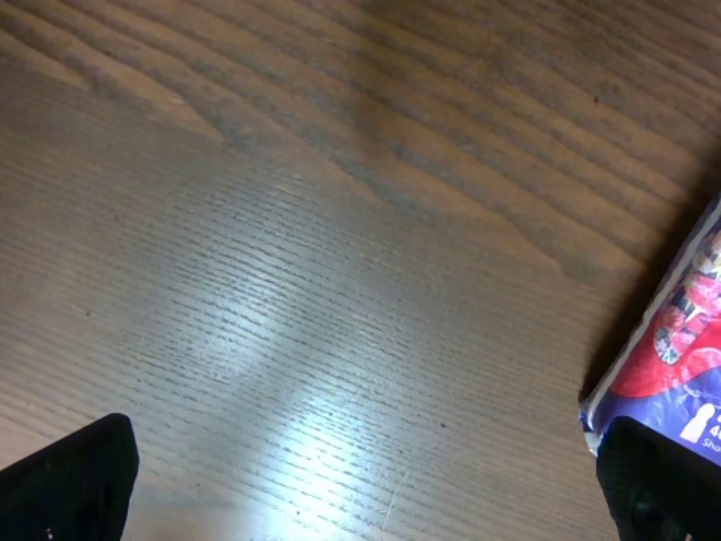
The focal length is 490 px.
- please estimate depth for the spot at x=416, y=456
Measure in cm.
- Approximately 24.7 centimeters.
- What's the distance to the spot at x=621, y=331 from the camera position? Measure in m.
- I'd estimate 0.224 meters.
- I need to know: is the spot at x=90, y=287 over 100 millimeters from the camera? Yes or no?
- yes
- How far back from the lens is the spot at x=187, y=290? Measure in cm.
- It's 22.5 centimeters away.
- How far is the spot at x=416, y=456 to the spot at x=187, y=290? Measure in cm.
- Looks like 13.9 centimeters.
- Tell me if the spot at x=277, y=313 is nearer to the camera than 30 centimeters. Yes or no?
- yes
